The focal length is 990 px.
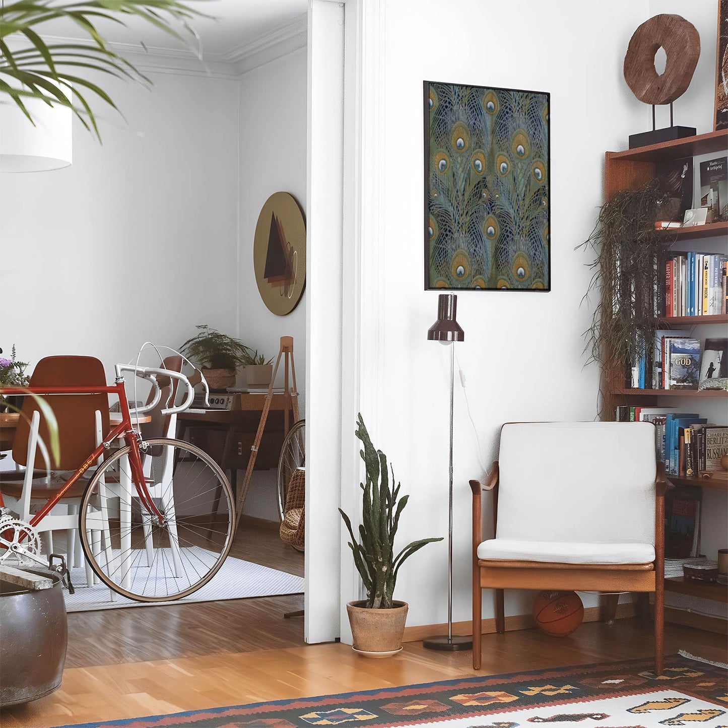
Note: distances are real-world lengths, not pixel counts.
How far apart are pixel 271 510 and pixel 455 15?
3712mm

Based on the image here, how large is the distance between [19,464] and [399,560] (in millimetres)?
1736

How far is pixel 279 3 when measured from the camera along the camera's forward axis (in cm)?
588

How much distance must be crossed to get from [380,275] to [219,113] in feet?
13.0

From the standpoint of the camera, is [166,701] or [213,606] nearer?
[166,701]

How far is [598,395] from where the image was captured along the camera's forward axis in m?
4.14

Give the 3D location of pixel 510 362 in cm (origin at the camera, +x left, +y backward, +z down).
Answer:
(-58, -394, -1)

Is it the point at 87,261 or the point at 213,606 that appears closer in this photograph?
the point at 213,606

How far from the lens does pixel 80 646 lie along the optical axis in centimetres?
357

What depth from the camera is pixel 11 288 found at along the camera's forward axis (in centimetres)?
645

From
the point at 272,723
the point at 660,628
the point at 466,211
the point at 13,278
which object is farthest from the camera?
the point at 13,278

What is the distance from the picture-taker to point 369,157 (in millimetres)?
3621

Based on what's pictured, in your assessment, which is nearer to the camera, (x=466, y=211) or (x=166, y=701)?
(x=166, y=701)

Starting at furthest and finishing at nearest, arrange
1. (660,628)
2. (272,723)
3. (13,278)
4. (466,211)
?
(13,278) → (466,211) → (660,628) → (272,723)

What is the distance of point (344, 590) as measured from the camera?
367 centimetres

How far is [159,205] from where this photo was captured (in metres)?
6.96

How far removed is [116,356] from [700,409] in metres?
4.12

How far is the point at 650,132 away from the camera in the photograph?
403 cm

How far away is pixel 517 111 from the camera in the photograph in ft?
12.9

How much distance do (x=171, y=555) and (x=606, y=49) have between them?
3.40m

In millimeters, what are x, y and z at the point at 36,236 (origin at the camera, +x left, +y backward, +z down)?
(2160, -6555, -841)

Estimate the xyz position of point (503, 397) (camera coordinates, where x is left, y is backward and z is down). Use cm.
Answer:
(-55, -392, 13)

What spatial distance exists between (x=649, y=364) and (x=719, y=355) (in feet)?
0.90
